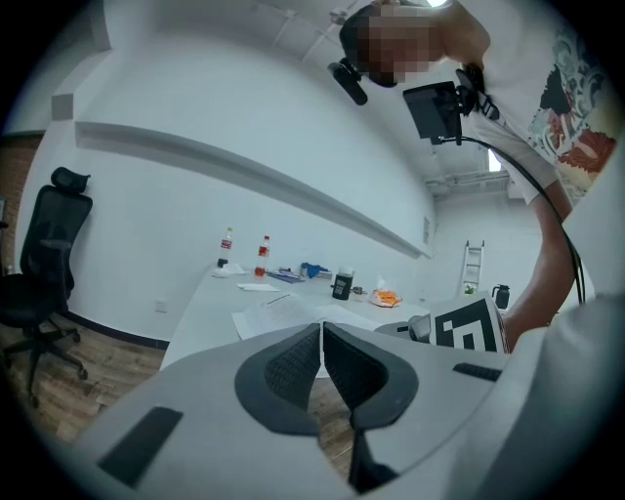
Pixel (255, 174) closer than 190 centimetres to the lens?
A. Yes B. No
Answer: A. Yes
Is pixel (376, 195) in front of pixel (229, 190), as seen from the camera?
A. Yes B. No
Answer: B. No
Need depth of pixel (381, 264) from the camera.
A. 639 centimetres B. 201 centimetres C. 359 centimetres
Answer: B. 201 centimetres
Quick check: how far is pixel (229, 190) from pixel (438, 155)?
A. 73 centimetres B. 159 centimetres C. 346 centimetres D. 751 centimetres
Answer: C. 346 centimetres
Find the distance between pixel (299, 169) and the camera.
A. 221 centimetres B. 111 centimetres C. 441 centimetres
Answer: B. 111 centimetres
Need the farther of pixel (250, 169) and pixel (438, 155) from the camera.
A. pixel (250, 169) B. pixel (438, 155)
Answer: B. pixel (438, 155)
Please estimate how far pixel (376, 195) lies from pixel (299, 169).
A. 103 centimetres B. 67 centimetres
Answer: A. 103 centimetres
